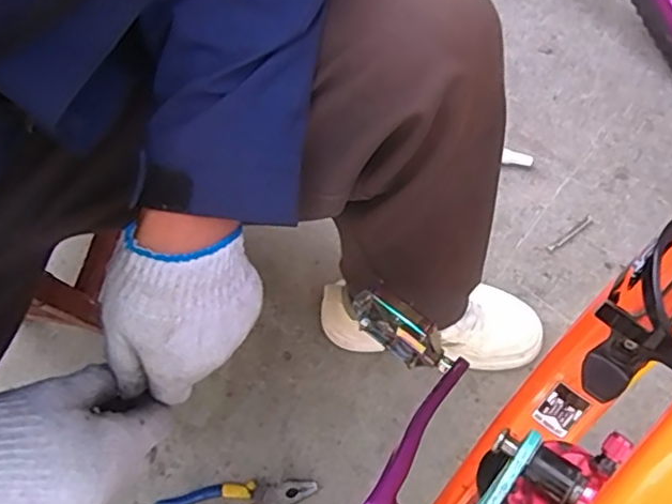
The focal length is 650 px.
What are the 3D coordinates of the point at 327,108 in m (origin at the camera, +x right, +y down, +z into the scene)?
(-0.005, -0.089, 0.410)

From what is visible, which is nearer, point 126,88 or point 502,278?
point 126,88

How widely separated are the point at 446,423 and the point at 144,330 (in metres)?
0.508

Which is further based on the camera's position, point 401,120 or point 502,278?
point 502,278

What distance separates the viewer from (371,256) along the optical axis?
570 mm

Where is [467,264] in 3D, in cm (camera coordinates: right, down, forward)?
(13.1, 1.3, 63.6)

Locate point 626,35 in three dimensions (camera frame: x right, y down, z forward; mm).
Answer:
(456, -339, 997)

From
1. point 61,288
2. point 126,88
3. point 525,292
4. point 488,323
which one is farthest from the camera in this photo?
point 525,292

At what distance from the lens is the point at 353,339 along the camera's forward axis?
811 mm

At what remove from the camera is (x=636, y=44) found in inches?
39.01

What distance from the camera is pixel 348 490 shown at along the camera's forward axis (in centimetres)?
78.4

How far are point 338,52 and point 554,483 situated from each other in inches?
10.66

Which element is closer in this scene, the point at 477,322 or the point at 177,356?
the point at 177,356

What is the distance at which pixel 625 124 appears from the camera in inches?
37.23

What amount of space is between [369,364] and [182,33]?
0.549 metres

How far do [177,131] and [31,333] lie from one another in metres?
0.609

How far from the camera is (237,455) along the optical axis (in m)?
0.805

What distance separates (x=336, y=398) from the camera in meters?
0.827

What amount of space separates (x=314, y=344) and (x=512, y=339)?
25.7 centimetres

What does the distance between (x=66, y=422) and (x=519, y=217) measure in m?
0.672

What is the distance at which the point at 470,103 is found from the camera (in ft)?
1.346

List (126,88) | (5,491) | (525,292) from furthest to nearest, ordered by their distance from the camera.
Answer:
(525,292) → (126,88) → (5,491)

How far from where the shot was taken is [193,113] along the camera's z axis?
374 millimetres
